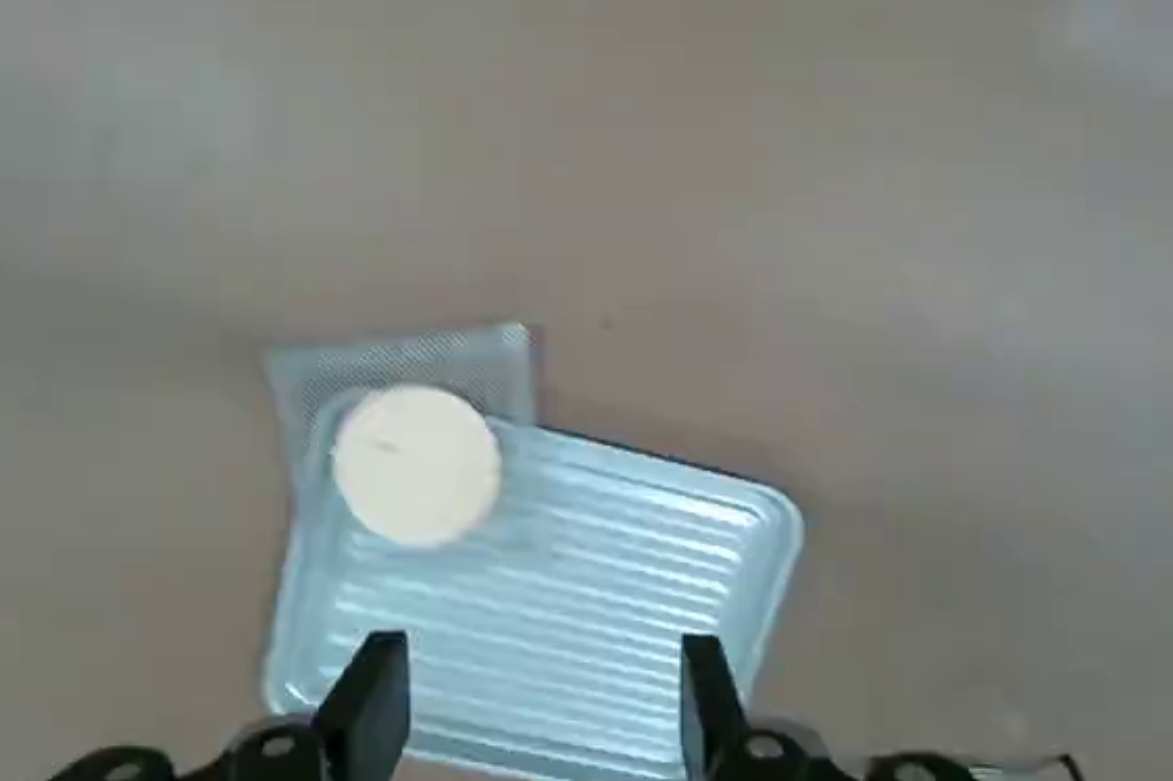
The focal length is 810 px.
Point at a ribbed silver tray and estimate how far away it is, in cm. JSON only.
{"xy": [546, 623], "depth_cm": 44.5}
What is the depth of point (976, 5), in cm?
38.5
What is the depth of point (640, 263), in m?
0.41
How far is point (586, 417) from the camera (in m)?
0.42
